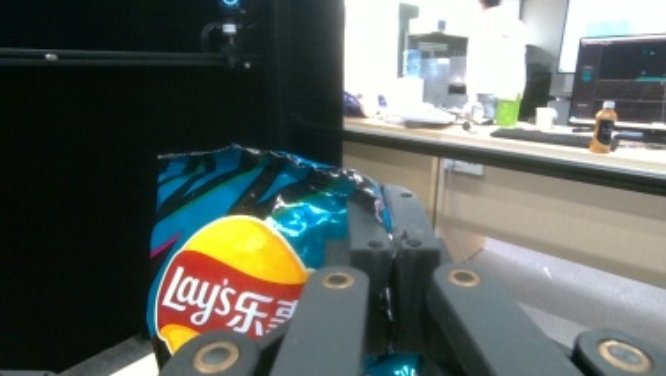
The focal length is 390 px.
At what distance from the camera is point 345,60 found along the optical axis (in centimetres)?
133.8

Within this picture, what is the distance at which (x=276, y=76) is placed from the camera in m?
1.400

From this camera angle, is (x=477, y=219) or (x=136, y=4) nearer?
(x=136, y=4)

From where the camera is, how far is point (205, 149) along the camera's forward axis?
1.371 metres

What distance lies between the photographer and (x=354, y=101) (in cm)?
191.8

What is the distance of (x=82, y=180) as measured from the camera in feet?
3.665

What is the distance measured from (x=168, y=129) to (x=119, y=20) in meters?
0.338

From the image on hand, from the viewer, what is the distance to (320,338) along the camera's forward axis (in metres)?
0.057

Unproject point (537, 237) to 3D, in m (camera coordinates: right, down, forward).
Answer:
(0.796, 0.192, 1.463)

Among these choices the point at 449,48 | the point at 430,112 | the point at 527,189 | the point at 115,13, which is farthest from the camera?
the point at 449,48

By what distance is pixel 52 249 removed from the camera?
1102 millimetres

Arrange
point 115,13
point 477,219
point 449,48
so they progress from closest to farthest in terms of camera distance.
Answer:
point 115,13 < point 477,219 < point 449,48

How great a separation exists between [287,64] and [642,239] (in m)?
1.348

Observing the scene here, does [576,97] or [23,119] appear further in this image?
[576,97]

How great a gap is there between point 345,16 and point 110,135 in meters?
0.826

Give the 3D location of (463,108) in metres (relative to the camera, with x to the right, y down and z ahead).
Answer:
(0.646, -0.392, 1.880)

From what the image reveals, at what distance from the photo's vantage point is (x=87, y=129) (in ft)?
3.610

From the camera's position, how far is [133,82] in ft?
3.815

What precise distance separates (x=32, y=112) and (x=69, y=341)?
2.322ft

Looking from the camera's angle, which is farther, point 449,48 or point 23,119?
point 449,48

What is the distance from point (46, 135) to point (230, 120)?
1.800ft

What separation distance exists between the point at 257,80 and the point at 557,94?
3.421 meters

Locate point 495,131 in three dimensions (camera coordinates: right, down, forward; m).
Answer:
(0.653, -0.227, 1.523)
